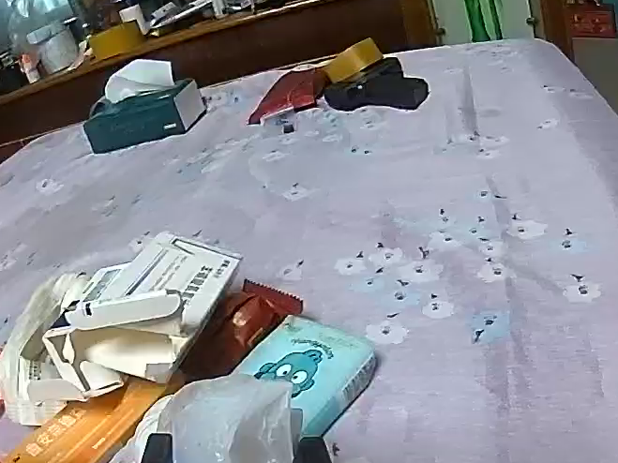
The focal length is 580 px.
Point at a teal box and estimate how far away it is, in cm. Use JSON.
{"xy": [325, 363], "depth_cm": 25.6}
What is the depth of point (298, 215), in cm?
43.1
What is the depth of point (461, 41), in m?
1.004
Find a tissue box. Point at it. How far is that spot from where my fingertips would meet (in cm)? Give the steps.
Where the fingertips would meet: at (234, 461), depth ≈ 12.9 cm
Tissue box: at (164, 112), depth ≈ 70.6 cm
Forward = object depth - fingertip depth = 70.6 - 12.9 = 57.7 cm
Right of the fingertips ≈ -8.5 cm
Down from the fingertips ≈ -27.9 cm
Total distance = sqrt(forward^2 + right^2 + down^2) = sqrt(57.7^2 + (-8.5)^2 + (-27.9)^2) = 64.7 cm
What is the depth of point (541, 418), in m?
0.210
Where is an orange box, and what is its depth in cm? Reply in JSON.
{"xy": [60, 459], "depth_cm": 25.4}
